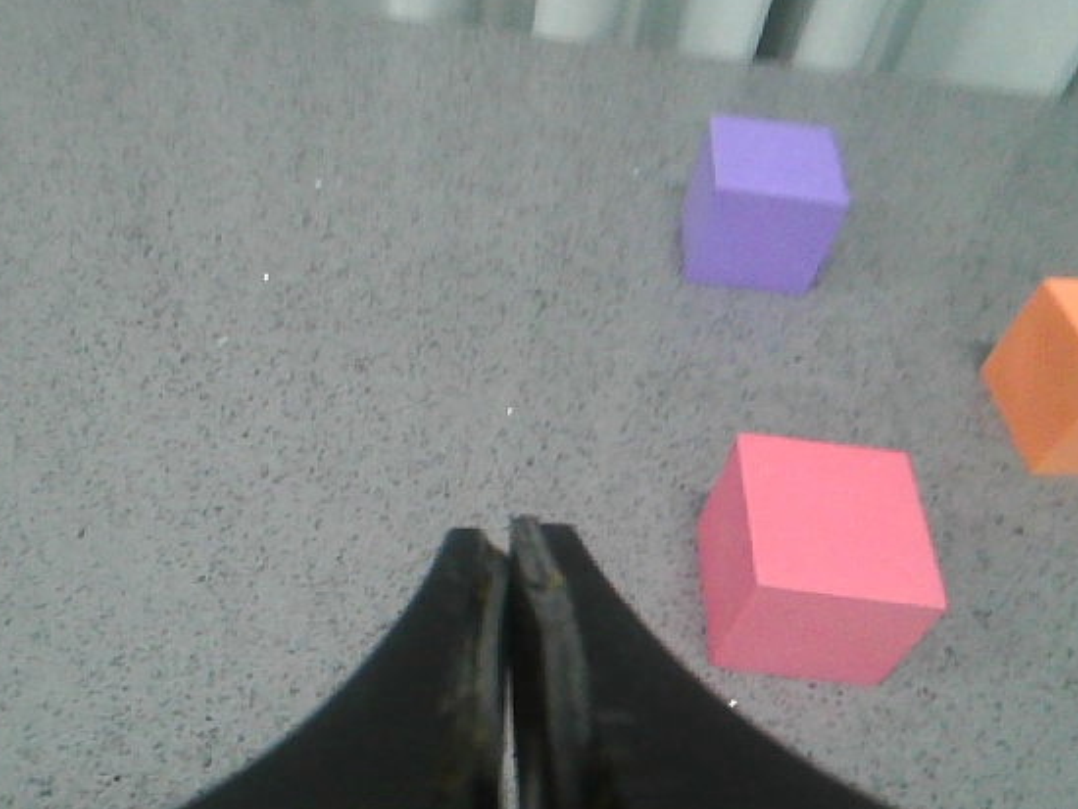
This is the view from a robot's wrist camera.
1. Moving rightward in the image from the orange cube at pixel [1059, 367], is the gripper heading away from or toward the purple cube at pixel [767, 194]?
away from
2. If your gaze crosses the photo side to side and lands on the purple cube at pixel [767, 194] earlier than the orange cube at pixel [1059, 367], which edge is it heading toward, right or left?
right
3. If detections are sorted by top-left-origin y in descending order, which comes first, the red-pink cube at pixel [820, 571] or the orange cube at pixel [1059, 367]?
the red-pink cube
